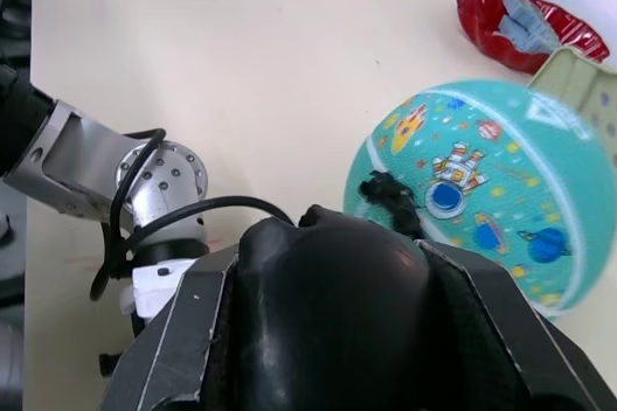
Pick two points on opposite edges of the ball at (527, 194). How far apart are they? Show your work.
Physical size ≈ 14.9 cm
Edge pixels: (382, 120), (613, 238)
Size in pixels = √((613 − 382)² + (238 − 120)²) = 259 px
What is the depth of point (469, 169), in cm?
23.7
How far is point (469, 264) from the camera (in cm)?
7.5
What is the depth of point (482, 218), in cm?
23.5
